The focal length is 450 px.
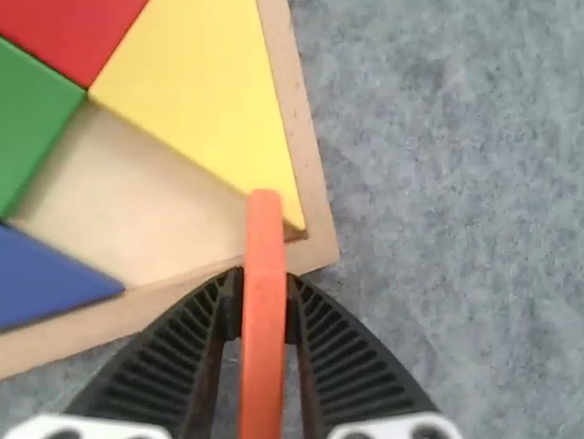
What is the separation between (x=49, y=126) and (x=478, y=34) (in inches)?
5.95

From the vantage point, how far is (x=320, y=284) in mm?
147

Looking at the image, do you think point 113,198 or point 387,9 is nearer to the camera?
point 113,198

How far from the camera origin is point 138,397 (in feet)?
0.26

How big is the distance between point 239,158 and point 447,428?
0.269 ft

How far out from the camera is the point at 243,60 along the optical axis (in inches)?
4.83

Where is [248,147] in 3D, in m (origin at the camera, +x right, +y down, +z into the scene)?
(-0.012, -0.020, 0.125)

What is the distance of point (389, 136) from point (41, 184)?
10.8 centimetres

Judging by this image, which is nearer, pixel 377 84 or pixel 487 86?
pixel 377 84

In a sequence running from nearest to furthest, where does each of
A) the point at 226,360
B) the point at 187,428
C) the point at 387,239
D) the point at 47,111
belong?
the point at 187,428, the point at 47,111, the point at 226,360, the point at 387,239

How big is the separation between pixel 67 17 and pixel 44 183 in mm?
40

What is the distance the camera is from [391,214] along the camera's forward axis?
0.516ft

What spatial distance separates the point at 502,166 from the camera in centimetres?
17.9

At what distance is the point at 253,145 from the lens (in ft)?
0.41

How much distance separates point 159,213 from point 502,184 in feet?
0.44

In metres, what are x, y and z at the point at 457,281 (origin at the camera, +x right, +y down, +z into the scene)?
(0.063, 0.023, 0.171)

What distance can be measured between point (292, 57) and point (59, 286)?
0.09 m

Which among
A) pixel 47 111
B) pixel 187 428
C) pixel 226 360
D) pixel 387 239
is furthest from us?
pixel 387 239

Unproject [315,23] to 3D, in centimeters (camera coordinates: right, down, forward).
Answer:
(0.8, -6.2, 14.2)

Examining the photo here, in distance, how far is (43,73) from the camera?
10.4cm

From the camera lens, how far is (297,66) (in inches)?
5.12

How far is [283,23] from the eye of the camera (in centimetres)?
12.7
